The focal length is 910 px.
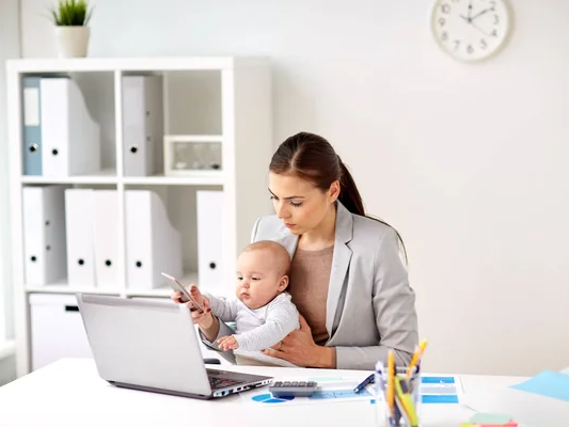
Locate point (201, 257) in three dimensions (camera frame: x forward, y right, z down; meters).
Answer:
(3.64, -0.33, 0.18)

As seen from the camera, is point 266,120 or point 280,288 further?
point 266,120

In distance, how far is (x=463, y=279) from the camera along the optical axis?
3793 millimetres

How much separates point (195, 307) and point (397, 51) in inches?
69.1

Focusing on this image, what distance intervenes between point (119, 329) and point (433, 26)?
6.81 ft

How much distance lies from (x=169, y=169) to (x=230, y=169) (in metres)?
0.29

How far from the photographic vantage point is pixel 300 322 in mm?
2607

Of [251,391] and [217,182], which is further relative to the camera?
[217,182]

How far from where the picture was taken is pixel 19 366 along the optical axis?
3837 mm

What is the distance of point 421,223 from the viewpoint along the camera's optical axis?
3801 millimetres

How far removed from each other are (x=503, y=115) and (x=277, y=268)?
4.98 ft

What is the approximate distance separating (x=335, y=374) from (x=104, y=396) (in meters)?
0.58

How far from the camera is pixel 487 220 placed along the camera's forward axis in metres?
3.74

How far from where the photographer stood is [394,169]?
3799 millimetres

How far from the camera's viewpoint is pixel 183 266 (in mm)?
4054

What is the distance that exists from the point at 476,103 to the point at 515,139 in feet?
0.70

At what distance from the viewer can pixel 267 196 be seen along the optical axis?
12.3ft

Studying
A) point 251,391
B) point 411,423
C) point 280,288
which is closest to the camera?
point 411,423

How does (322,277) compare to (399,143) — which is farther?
(399,143)

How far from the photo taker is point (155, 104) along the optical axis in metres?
3.73

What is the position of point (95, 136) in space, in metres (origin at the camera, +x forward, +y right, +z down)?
(3.92, -0.82, -0.33)

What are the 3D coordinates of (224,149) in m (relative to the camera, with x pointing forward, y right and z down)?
(3.52, -0.23, -0.25)

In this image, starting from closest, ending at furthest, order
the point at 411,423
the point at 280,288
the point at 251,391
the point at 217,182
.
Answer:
the point at 411,423 → the point at 251,391 → the point at 280,288 → the point at 217,182
